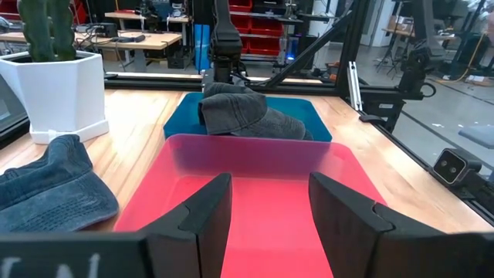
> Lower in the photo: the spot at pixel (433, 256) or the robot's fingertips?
the spot at pixel (433, 256)
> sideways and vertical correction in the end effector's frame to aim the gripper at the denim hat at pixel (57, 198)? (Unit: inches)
left: 9 inches and down: 4 inches
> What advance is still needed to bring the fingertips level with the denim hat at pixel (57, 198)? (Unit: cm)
14 centimeters
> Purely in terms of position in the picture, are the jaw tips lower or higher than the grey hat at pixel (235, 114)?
lower
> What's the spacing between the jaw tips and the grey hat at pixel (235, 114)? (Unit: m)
0.25 meters
